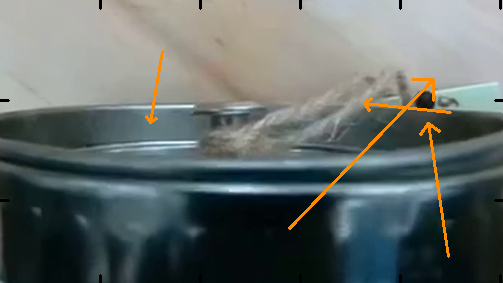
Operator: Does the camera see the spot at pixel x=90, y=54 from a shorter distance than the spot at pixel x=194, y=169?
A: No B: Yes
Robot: A
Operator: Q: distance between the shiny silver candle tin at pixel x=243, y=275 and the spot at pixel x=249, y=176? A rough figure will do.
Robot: 1 cm
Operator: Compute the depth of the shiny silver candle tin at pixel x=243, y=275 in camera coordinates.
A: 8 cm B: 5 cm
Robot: B
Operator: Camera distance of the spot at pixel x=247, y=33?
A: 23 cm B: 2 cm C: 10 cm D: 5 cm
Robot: C
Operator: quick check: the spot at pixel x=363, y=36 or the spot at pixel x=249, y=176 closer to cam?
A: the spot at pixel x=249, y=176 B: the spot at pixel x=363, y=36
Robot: A
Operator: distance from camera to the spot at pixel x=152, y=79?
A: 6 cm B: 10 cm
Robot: B
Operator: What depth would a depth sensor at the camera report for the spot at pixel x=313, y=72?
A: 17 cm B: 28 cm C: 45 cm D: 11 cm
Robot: D
